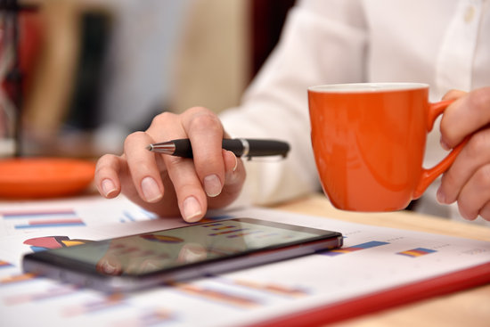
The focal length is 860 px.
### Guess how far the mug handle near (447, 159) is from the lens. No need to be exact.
0.57 meters.

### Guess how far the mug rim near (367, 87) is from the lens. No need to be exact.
0.57 meters.

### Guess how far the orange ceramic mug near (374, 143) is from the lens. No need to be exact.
0.54 meters.

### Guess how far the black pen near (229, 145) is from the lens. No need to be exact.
0.65 meters.

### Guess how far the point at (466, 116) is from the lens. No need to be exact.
0.55 meters.

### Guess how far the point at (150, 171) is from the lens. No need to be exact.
0.61 meters.

